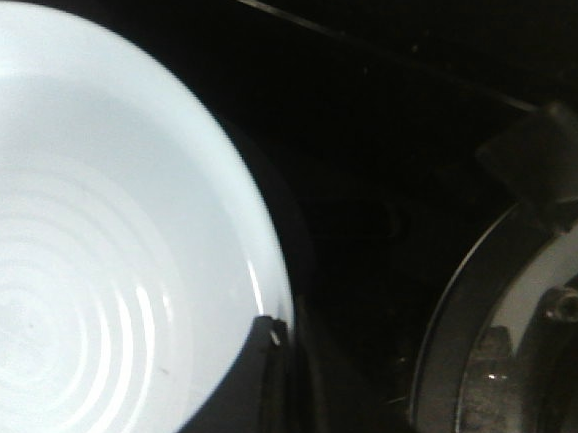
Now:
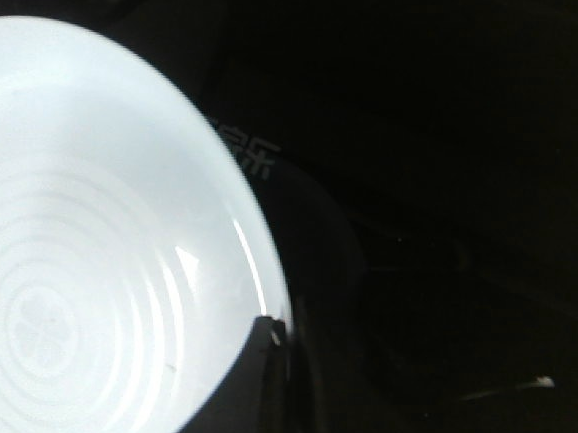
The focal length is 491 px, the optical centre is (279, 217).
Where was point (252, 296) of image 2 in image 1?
moved
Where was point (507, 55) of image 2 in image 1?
hidden
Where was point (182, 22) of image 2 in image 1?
out of view
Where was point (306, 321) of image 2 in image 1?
on the gripper
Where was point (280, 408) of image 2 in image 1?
on the gripper
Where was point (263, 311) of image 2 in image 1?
moved
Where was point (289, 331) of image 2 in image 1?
on the gripper
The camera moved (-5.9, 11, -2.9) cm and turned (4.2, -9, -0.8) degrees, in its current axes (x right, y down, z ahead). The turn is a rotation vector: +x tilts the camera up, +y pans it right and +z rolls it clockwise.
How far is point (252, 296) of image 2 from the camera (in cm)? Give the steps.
Same point in image 1: it moved, so can't triangulate
Estimated depth ≈ 13.4 cm
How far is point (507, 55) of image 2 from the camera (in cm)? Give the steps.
Same point in image 1: hidden, so can't triangulate
Estimated depth ≈ 18.0 cm
